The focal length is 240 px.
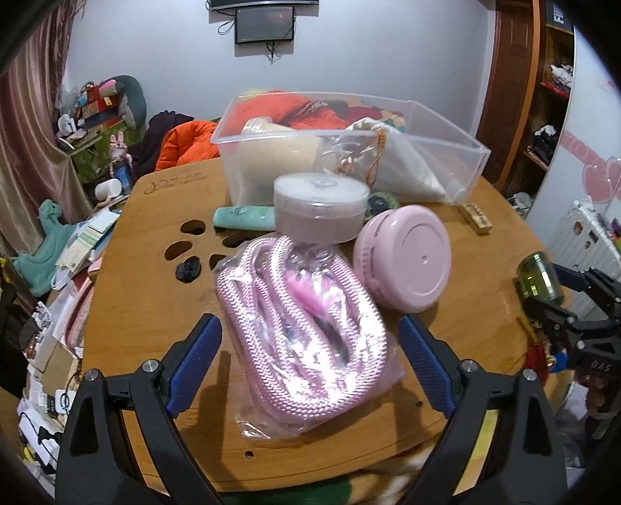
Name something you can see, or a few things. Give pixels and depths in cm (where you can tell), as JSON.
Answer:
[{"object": "beige cup", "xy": [279, 155], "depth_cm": 16.6}, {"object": "mint tube", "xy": [242, 217], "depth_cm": 18.1}, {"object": "pink round case", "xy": [407, 256], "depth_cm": 11.7}, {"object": "bagged pink rope", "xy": [299, 322]}, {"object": "clear plastic bin", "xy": [446, 155]}, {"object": "orange jacket", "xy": [186, 143], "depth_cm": 40.8}]

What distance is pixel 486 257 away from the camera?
0.186m

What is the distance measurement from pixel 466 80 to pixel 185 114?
250.6 centimetres

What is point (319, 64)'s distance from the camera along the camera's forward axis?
1356 millimetres

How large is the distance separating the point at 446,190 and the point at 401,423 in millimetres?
221

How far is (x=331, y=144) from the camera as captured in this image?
0.539 feet

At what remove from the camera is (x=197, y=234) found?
0.631ft

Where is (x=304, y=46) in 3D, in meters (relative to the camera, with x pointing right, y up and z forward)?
(-0.048, 1.458, 1.231)

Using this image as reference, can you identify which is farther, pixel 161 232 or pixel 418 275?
pixel 161 232

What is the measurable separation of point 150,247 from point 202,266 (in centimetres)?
6.2

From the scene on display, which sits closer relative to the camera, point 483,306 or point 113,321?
point 113,321

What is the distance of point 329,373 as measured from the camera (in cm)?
9.6

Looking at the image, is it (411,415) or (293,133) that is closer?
(411,415)

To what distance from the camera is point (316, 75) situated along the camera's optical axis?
4.662 ft

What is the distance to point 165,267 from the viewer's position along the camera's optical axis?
0.162m

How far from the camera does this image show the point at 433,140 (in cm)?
17.0

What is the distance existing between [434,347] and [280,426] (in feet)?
0.252

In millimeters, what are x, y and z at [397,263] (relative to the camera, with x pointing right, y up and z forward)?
(44, -6, 115)
